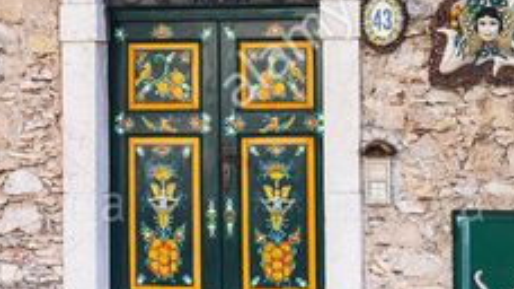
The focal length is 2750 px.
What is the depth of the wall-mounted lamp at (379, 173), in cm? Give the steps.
Opposite edges: (378, 139), (378, 208)
Actual size ≈ 31.1 cm
Size in the image = 208 - 139 = 69 px
Depth = focal length · actual size / size in the image = 2750 · 31.1 / 69 = 1239.5 cm
